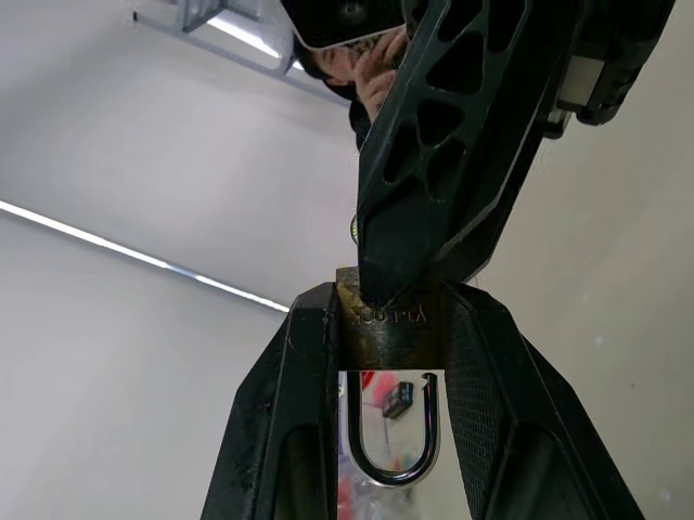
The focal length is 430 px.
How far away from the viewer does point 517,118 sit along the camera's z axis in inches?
3.05

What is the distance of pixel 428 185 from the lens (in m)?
0.08

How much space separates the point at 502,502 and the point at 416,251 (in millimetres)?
45

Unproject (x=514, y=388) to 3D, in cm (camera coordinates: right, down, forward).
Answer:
(2.5, 1.9, 6.2)

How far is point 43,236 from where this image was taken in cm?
88.7

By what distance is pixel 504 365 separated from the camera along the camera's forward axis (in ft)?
0.21

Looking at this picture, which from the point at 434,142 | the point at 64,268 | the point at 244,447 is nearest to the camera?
the point at 244,447

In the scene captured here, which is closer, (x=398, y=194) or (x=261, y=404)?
(x=261, y=404)

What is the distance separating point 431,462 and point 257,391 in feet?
0.19

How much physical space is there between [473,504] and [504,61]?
0.252 ft

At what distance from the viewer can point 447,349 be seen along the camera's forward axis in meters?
0.09

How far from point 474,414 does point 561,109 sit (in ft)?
0.27

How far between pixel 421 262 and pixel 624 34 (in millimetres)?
67

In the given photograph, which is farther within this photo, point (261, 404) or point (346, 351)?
point (346, 351)

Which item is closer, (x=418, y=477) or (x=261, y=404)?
(x=261, y=404)

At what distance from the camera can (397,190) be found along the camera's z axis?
8.2 centimetres

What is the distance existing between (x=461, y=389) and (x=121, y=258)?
0.98 m

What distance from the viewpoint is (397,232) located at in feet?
0.28

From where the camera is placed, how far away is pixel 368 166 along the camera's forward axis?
3.42 inches

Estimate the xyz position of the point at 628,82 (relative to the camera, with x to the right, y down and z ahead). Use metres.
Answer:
(0.068, -0.043, 0.102)

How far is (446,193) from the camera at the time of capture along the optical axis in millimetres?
78

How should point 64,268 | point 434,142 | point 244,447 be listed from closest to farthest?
point 244,447 < point 434,142 < point 64,268

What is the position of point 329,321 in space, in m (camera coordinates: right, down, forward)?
(-0.003, 0.010, 0.076)
